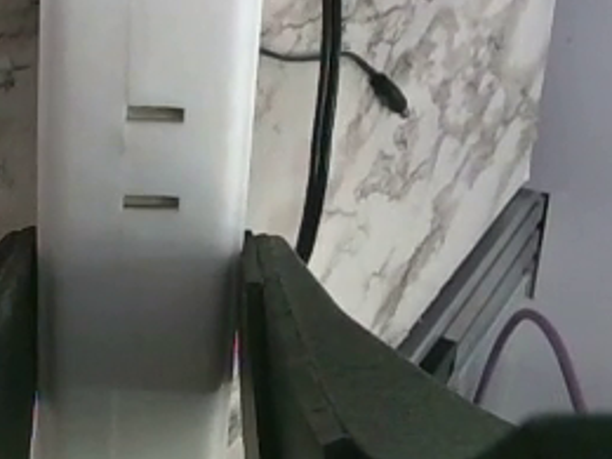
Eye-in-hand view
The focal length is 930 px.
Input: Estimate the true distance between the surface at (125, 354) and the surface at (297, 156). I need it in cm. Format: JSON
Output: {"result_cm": 18.6}
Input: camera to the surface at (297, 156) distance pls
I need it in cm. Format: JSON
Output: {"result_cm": 31.6}
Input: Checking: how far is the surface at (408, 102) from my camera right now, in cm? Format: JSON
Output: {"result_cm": 40.9}
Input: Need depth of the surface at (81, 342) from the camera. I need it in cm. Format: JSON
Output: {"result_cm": 13.5}
